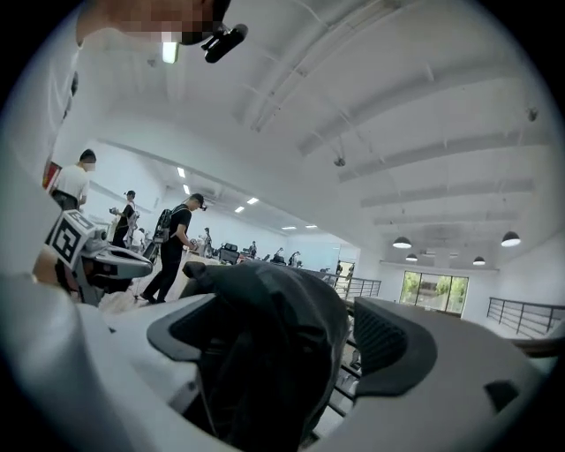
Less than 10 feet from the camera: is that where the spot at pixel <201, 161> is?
Yes

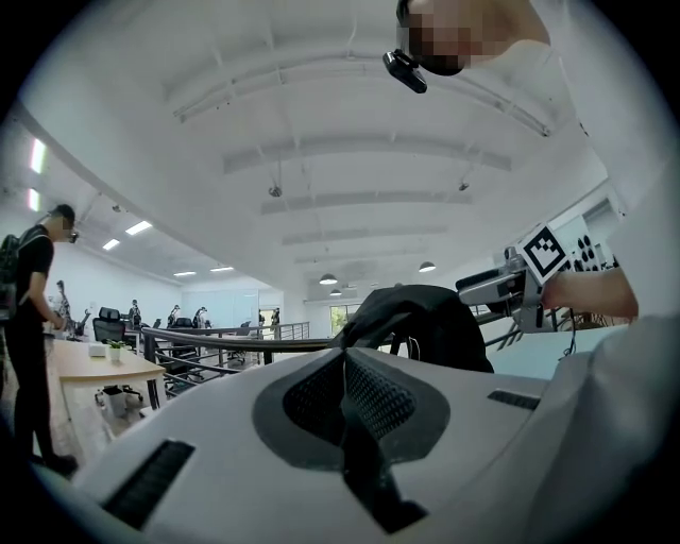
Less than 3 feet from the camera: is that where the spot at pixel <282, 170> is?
No

